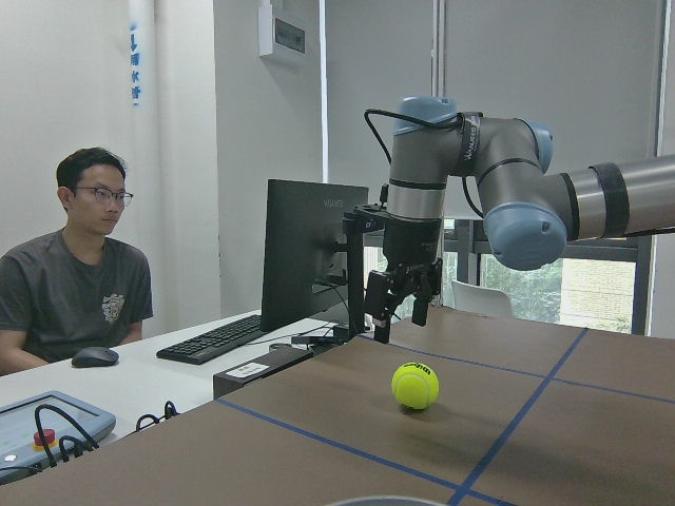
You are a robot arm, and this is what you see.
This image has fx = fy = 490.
Which is closer to where the photo was taken from, the spot at (99, 323) or the monitor?
Answer: monitor
When you look at this photo, can you tell me which of the two, the spot at (556, 454) or the spot at (444, 331), is positioned farther away from the camera that took it?
Answer: spot at (444, 331)
Tell me the distance from the viewpoint to the spot at (254, 146). In m, please. Leave out the unit.
Answer: 2.37
Locate the operator and estimate the distance from the camera (m).
Answer: (79, 265), 1.48 m
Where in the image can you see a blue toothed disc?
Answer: Blue toothed disc not visible.
